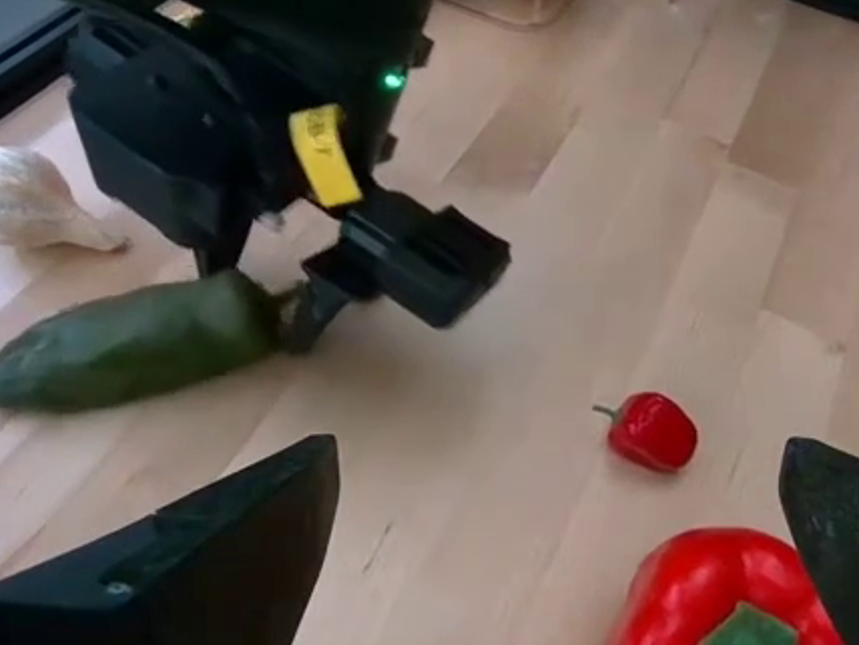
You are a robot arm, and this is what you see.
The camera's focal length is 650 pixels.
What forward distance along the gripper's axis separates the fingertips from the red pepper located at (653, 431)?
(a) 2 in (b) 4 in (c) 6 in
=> (c) 6 in
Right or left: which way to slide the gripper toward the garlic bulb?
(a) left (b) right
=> (a) left
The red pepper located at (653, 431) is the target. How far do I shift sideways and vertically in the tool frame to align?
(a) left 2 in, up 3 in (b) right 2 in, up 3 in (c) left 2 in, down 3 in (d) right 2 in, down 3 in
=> (d) right 2 in, down 3 in
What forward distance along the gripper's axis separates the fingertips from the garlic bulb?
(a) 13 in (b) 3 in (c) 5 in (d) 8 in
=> (d) 8 in
